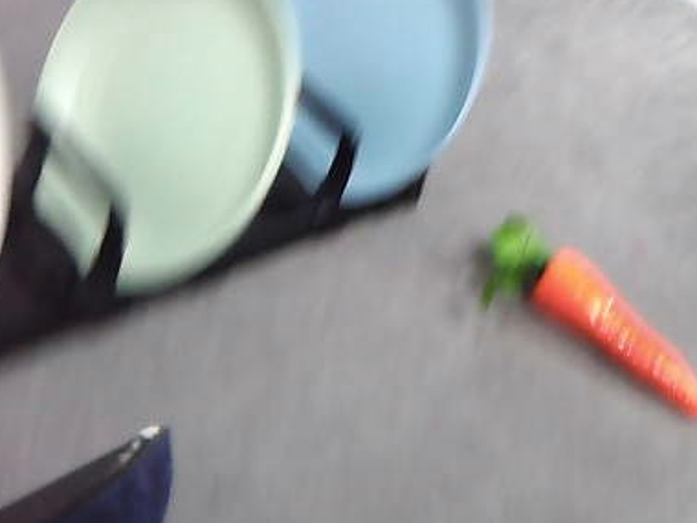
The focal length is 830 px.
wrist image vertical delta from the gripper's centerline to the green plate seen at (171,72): Up by 15 millimetres
